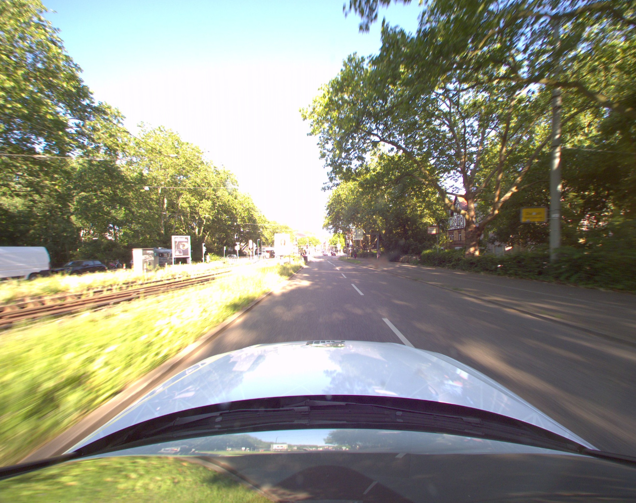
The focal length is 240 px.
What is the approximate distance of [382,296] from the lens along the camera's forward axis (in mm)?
8063

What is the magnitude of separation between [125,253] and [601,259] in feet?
142

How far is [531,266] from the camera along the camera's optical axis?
36.0 feet

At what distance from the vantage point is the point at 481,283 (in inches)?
413

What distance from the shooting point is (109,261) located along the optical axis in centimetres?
2957

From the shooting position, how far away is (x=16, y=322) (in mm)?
5811

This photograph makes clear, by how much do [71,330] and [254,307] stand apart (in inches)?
145

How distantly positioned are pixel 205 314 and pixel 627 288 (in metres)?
12.3

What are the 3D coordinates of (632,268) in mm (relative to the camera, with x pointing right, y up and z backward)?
(9312, -533, -7136)

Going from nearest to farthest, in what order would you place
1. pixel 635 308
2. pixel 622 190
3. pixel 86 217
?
pixel 635 308 < pixel 622 190 < pixel 86 217

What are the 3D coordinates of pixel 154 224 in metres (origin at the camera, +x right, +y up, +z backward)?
(-24.29, 3.59, -34.41)

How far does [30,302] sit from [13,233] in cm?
1952

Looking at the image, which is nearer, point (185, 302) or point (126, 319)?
point (126, 319)

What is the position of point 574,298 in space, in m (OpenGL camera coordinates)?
(7.25, -1.38, -6.84)

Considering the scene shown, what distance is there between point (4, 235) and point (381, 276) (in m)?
30.0

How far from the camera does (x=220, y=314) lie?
5430mm

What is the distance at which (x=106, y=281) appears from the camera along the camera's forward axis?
12.1 m

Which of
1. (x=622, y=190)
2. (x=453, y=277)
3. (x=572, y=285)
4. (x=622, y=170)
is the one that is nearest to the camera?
(x=572, y=285)

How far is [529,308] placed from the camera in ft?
20.1

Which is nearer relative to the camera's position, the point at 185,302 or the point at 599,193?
the point at 185,302

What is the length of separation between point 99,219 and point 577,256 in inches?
2149

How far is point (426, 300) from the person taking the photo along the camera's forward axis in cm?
758

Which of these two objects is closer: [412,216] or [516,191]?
[516,191]
